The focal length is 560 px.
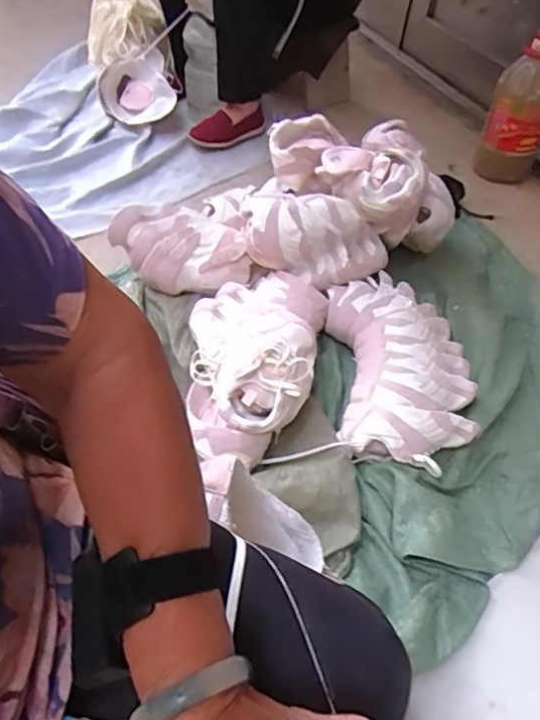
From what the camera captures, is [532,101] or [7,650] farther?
[532,101]

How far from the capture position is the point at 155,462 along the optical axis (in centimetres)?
30.8

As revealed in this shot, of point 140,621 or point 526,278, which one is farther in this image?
point 526,278

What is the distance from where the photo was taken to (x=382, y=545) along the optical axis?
80.9 cm

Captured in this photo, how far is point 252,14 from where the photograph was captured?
4.563 feet

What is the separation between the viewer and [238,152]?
155.9 cm

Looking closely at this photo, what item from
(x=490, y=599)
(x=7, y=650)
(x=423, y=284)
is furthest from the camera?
(x=423, y=284)

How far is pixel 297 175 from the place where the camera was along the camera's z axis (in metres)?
1.156

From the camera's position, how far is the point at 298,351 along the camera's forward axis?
0.919m

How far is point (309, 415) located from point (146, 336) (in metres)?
0.627

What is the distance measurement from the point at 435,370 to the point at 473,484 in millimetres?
189

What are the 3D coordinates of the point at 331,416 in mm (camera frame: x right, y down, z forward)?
(105, 98, 969)

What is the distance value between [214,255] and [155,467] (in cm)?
80.2

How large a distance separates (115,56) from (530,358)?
4.445 ft

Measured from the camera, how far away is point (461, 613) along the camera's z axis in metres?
0.766

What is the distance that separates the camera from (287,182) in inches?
47.23

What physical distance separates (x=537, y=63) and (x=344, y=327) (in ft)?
2.835

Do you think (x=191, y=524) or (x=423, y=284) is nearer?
(x=191, y=524)

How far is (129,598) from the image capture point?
289mm

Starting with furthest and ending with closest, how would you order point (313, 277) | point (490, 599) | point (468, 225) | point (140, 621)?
point (468, 225) → point (313, 277) → point (490, 599) → point (140, 621)

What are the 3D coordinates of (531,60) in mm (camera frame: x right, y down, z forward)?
(628, -720, 1353)

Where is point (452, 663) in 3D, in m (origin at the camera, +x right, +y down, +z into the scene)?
(0.234, 0.390, 0.719)

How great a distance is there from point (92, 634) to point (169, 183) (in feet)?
4.318
